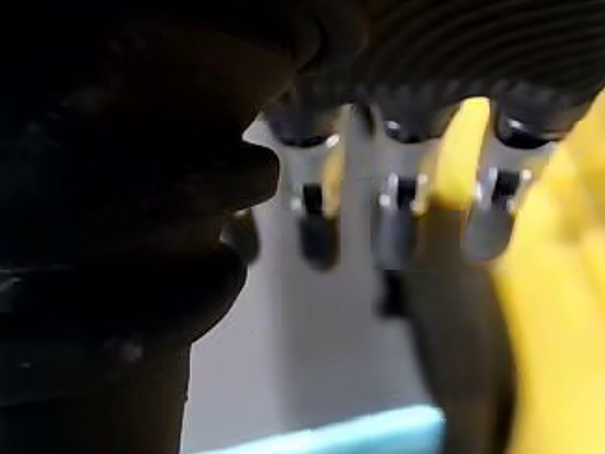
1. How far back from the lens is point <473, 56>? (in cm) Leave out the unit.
8.9
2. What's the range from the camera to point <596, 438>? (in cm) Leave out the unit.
16.9
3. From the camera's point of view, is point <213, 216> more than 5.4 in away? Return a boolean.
false
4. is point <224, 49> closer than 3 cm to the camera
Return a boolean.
false
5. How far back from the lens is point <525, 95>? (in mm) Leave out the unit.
100
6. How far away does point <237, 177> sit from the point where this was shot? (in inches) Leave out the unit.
2.6
